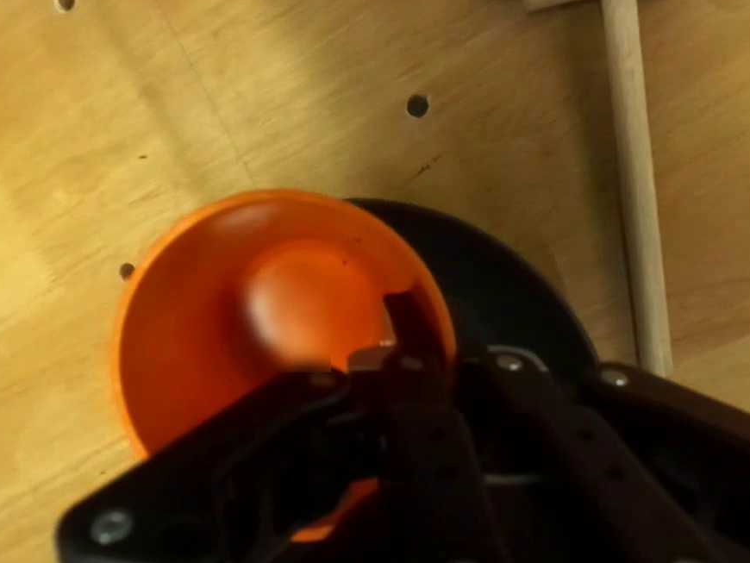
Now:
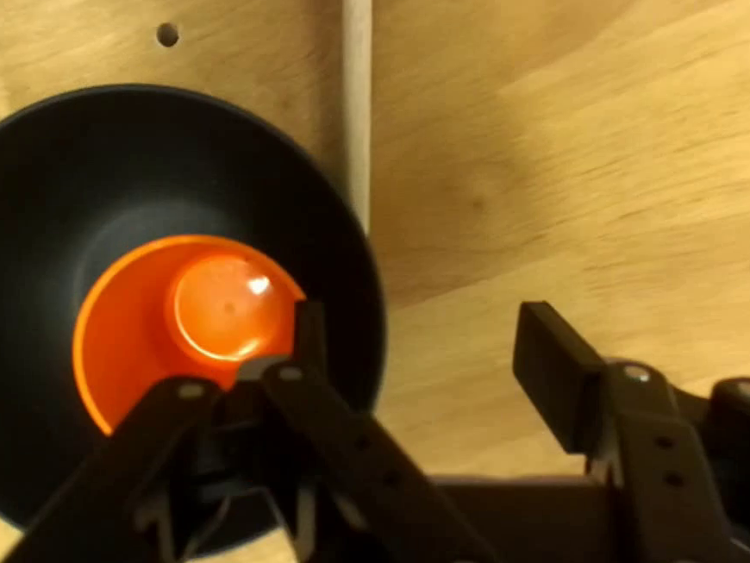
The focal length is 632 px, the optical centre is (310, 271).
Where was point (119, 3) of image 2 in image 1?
[367, 84]
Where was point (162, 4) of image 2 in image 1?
[409, 78]
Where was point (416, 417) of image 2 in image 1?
hidden
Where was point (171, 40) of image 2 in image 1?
[422, 110]
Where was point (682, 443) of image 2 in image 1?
on the gripper
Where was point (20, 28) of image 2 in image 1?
[279, 125]
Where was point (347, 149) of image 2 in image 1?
[628, 188]
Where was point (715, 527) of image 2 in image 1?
on the gripper
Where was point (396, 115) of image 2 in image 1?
[677, 142]
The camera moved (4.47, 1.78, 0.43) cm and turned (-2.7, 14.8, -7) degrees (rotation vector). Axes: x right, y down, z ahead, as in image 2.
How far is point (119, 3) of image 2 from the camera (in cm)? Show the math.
Match in image 1: (367, 84)
Lens distortion: small
Without the rotation = (367, 84) rotated by (2.7, -14.8, 7) degrees = (228, 48)
Shift in x = 228 − 119 = 109 px
Pixels from centre = 228 − 310 = -82 px
Depth = (focal length × move right − pixels from centre × move ahead) / shift = (632 × 4.47 − (-82) × 0.43) / 109 = (2825.04 − (-35.26)) / 109 = 2860.3 / 109 = 26.2 cm
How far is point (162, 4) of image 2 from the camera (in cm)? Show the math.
Match in image 1: (409, 78)
Lens distortion: small
Without the rotation = (409, 78) rotated by (2.7, -14.8, 7) degrees = (270, 51)
Shift in x = 270 − 162 = 108 px
Pixels from centre = 270 − 310 = -40 px
Depth = (focal length × move right − pixels from centre × move ahead) / shift = (632 × 4.47 − (-40) × 0.43) / 108 = (2825.04 − (-17.2)) / 108 = 2842.24 / 108 = 26.3 cm
